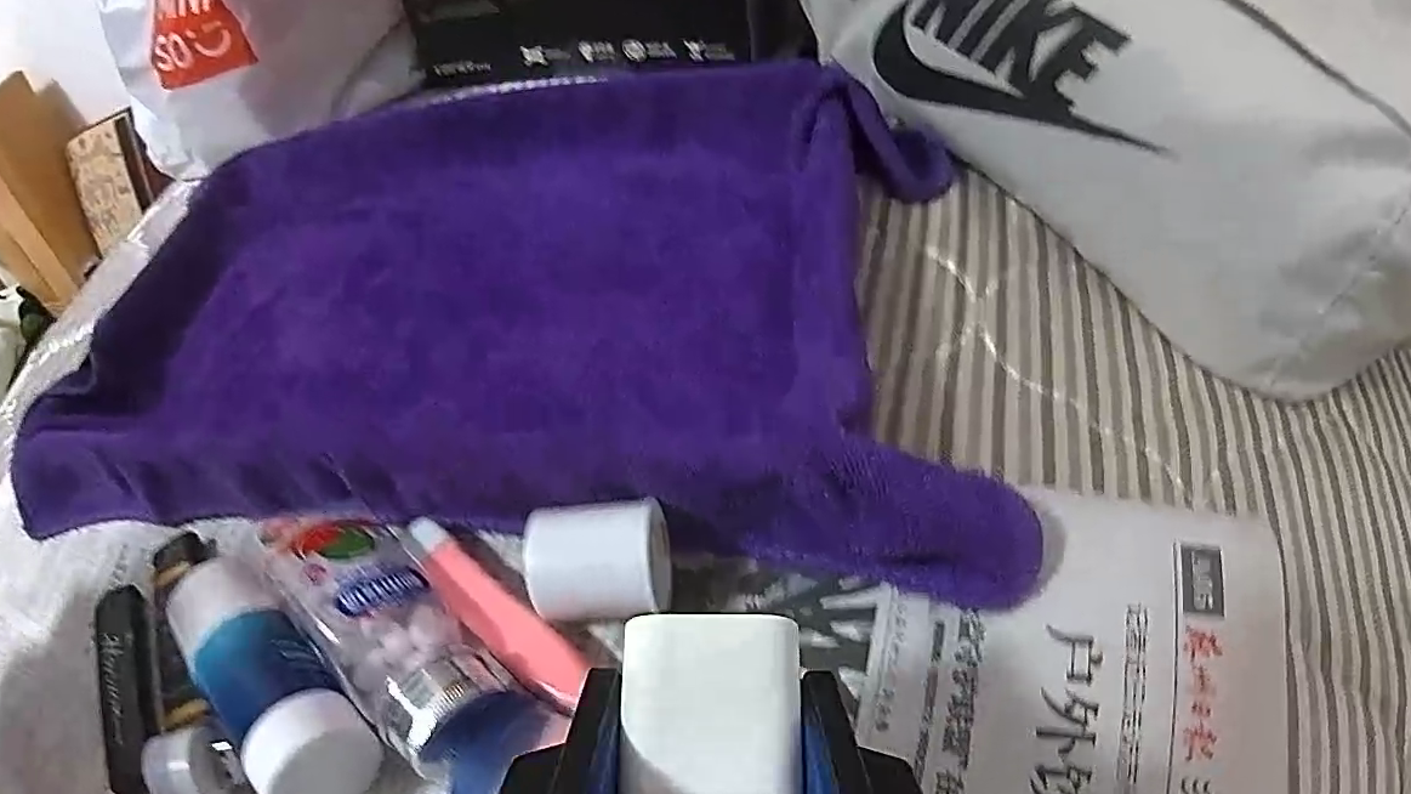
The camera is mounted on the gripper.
Is the white cylinder at pixel <597, 561>'s width bigger than 7 cm? -> no
Tell me how far into the scene the grey Nike bag sits, measured from the camera. Reply in plain English. -> It's roughly 15.1 cm from the lens.
Depth comparison between the purple towel and the white cylinder at pixel <597, 561>: which is farther? Reply in plain English. -> The purple towel is more distant.
